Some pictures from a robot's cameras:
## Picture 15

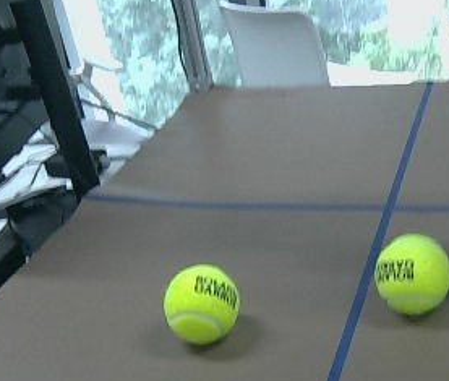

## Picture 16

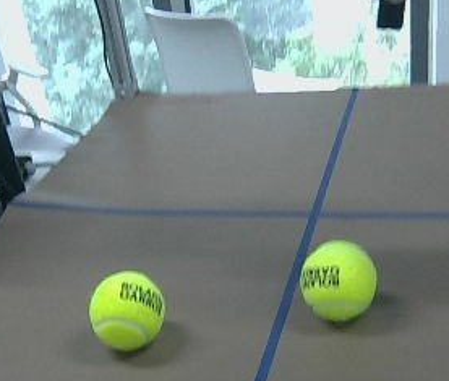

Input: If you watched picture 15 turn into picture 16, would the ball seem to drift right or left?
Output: Left
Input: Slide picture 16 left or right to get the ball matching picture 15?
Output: Right
